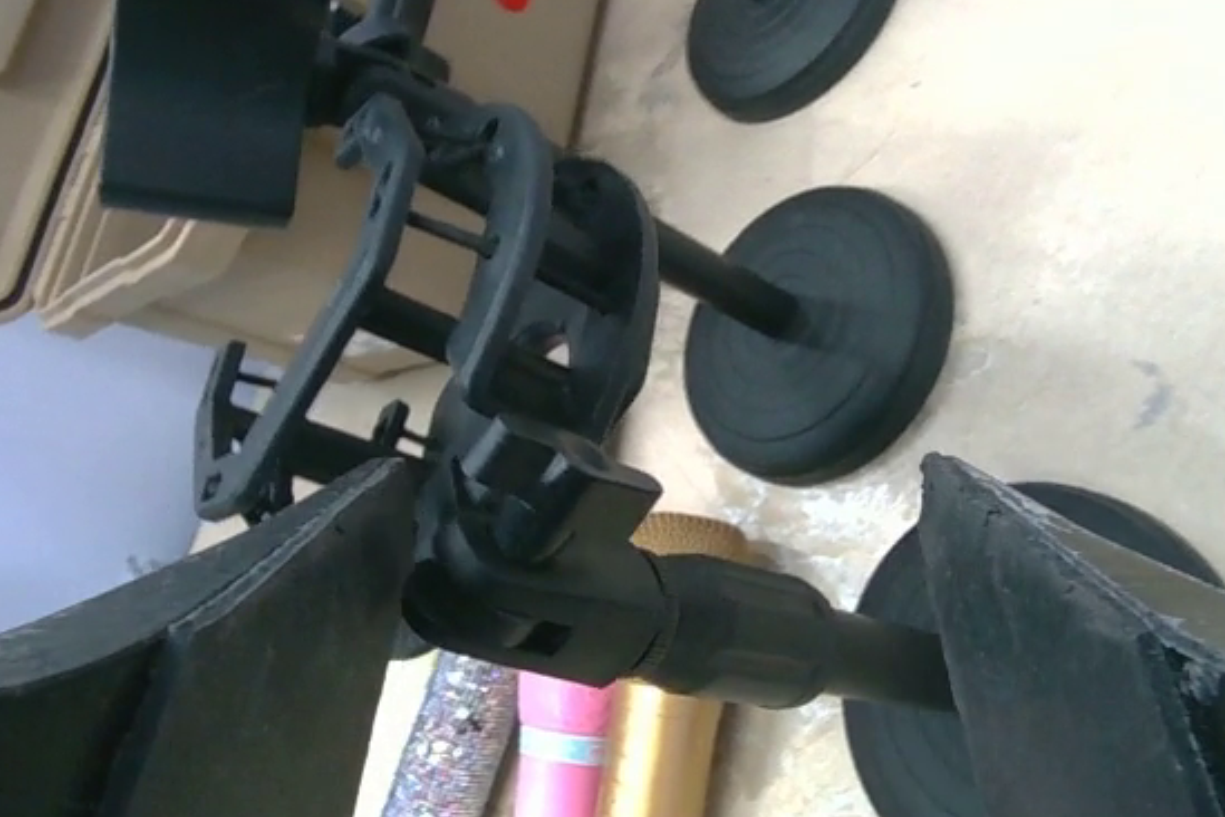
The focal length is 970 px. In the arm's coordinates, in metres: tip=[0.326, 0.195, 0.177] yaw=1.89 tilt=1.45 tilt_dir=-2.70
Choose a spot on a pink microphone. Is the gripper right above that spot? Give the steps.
Pink microphone: at (563, 706)
Spot straight below the gripper: (657, 533)
Error right in the image ≈ -0.165 m
Error up in the image ≈ 0.025 m (measured parallel to the ground, though from here the point appears below the landing spot)
Image right, in the arm's axes = (cos(yaw), sin(yaw)) = (cos(1.89), sin(1.89)) = (-0.314, 0.949)
Image up, in the arm's axes = (-sin(yaw), cos(yaw)) = (-0.949, -0.314)
Move = error right × image right + error up × image up = -0.165 × (-0.314, 0.949) + 0.025 × (-0.949, -0.314) = (0.028, -0.164) m
Target = tip + move = (0.326, 0.195) + (0.028, -0.164) = (0.354, 0.031) m
Distance to move = √(0.028² + (-0.164)²) = 0.166 m
Lined up (within 0.02 m)? 0.166 ≥ 0.02, so no
